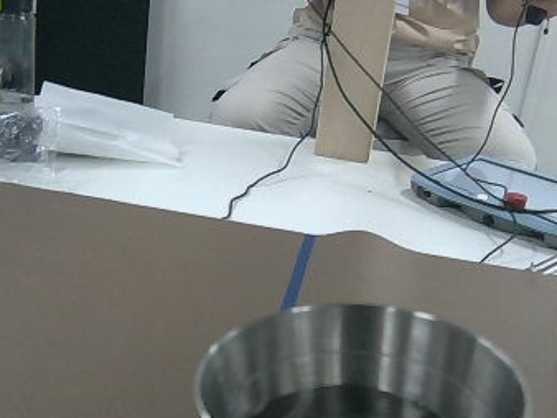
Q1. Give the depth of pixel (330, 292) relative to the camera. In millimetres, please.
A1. 591 mm

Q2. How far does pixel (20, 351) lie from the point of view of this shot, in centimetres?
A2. 47.0 cm

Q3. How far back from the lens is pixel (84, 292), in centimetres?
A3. 54.8 cm

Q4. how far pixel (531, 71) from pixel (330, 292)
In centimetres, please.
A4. 214.5 cm

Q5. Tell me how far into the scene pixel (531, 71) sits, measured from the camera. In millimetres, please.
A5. 2517 mm

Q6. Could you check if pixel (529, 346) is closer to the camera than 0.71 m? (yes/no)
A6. yes

